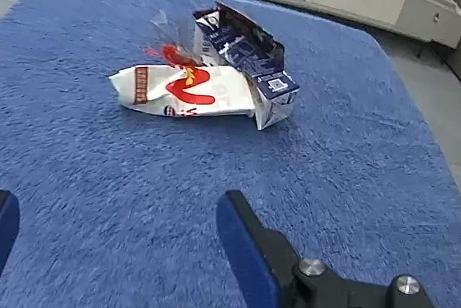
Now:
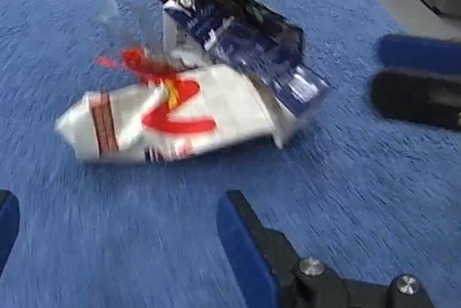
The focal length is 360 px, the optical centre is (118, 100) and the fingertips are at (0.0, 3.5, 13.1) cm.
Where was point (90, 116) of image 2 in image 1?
[133, 74]
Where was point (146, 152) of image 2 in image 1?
[165, 108]
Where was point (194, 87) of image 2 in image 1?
[206, 75]
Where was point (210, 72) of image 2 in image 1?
[219, 69]
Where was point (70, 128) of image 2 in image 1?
[118, 80]
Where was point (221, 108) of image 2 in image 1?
[221, 91]
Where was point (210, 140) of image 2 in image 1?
[209, 109]
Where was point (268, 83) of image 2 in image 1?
[254, 77]
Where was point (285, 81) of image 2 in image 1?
[266, 79]
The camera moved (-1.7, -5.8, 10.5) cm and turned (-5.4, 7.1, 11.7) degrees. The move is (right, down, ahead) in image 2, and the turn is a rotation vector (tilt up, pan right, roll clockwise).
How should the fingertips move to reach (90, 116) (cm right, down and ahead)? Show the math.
Same point in image 1: (133, 74)
Lens distortion: small
Corrected for the turn = (133, 74) rotated by (5.4, -7.1, -11.7) degrees = (79, 42)
Shift in y = 42 - 116 = -74 px
Pixels from centre = 42 - 100 = -58 px
Depth = (focal length × move down - pixels from centre × move ahead) / shift = (360 × (-5.8) - (-58) × 10.5) / (-74) = (-2088 - (-609)) / (-74) = -1479 / (-74) = 20.0 cm
Right of the camera = (x - centre x) × depth / focal length = (90 - 118) × 20.0 / 360 = -1.6 cm
Down from the camera = (y - centre y) × depth / focal length = (116 - 100) × 20.0 / 360 = 0.9 cm
Offset = (right, down, depth) - fingertips = (-1.6, 0.9, 20.0) - (0.0, 3.5, 13.1) = (-1.6, -2.6, 6.9) cm
Between the fingers? no
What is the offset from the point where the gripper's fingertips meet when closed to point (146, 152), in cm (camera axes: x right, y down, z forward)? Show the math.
Same point in image 1: (165, 108)
Lens distortion: small
Corrected for the turn = (165, 108) rotated by (5.4, -7.1, -11.7) degrees = (118, 69)
Shift in y = 69 - 152 = -83 px
Pixels from centre = 69 - 100 = -31 px
Depth = (focal length × move down - pixels from centre × move ahead) / shift = (360 × (-5.8) - (-31) × 10.5) / (-83) = (-2088 - (-325.5)) / (-83) = -1762.5 / (-83) = 21.2 cm
Right of the camera = (x - centre x) × depth / focal length = (146 - 118) × 21.2 / 360 = 1.6 cm
Down from the camera = (y - centre y) × depth / focal length = (152 - 100) × 21.2 / 360 = 3.1 cm
Offset = (right, down, depth) - fingertips = (1.6, 3.1, 21.2) - (0.0, 3.5, 13.1) = (1.6, -0.4, 8.1) cm
Between the fingers? no
